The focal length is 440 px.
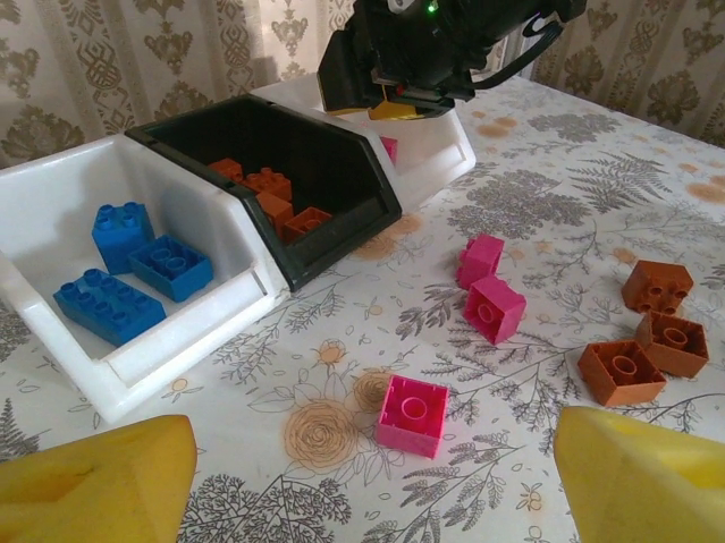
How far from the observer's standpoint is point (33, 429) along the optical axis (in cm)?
23.4

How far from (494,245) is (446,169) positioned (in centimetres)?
10.9

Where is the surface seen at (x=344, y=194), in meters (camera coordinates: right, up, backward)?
(-0.015, 0.064, -0.369)

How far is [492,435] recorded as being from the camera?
0.785 feet

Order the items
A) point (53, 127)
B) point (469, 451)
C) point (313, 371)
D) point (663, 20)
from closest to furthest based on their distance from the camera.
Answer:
point (469, 451), point (313, 371), point (53, 127), point (663, 20)

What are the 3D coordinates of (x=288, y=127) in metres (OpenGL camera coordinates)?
(-0.062, 0.122, -0.375)

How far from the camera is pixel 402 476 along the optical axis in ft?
0.725

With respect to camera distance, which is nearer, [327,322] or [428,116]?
[327,322]

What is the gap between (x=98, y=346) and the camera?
0.894 ft

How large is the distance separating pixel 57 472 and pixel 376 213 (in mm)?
283

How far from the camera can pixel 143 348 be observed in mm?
223

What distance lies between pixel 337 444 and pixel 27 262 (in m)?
0.252

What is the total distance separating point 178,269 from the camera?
0.296 meters

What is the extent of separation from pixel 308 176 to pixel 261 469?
24.8 centimetres

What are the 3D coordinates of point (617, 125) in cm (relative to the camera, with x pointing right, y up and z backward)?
(34.0, 19.5, -58.0)

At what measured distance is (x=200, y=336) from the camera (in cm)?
24.1

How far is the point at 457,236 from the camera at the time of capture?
1.241ft

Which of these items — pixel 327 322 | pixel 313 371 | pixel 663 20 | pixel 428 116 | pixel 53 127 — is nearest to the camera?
pixel 313 371

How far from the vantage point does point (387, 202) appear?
0.341 metres

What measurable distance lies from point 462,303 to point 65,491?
0.273 metres

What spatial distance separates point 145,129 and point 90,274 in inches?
4.72

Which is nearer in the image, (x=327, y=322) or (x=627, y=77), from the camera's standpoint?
(x=327, y=322)

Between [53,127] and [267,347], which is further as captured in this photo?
[53,127]
